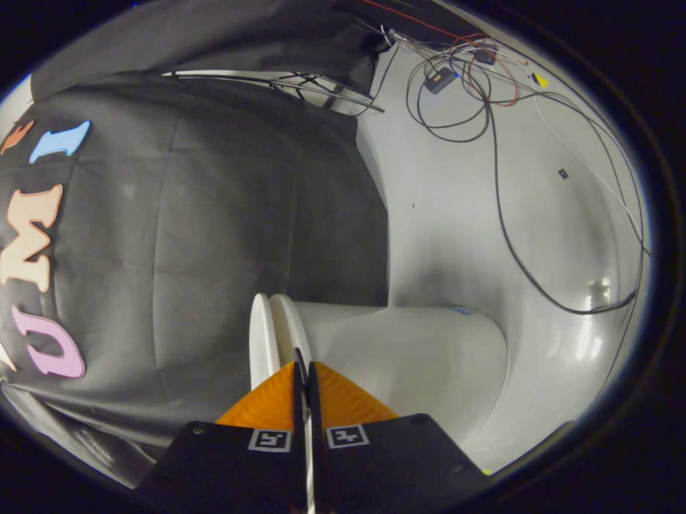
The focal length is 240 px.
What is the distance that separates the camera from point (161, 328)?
40.0 centimetres

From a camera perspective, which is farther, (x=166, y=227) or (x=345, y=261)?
(x=345, y=261)

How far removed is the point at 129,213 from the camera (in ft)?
1.224

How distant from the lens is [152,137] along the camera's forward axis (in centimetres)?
39.0

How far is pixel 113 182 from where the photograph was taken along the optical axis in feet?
1.133

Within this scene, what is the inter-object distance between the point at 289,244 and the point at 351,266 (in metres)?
0.167

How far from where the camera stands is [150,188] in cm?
39.7

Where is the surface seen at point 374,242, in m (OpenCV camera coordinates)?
(0.083, -0.043, 0.614)

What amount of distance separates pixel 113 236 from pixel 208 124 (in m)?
0.419

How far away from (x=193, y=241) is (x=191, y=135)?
33.1cm

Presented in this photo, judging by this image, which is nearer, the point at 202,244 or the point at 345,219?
the point at 202,244

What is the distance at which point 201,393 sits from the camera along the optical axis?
0.431 metres

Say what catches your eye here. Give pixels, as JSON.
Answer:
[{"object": "pale glossy floor", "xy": [460, 239]}, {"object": "lid", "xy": [263, 334]}, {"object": "toilet", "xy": [416, 356]}]

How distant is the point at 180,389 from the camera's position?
0.404 m

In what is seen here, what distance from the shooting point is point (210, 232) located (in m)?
0.461

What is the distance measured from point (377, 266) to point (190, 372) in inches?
22.58

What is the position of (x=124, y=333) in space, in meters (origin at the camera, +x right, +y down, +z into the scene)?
(-0.506, 0.213, 0.350)
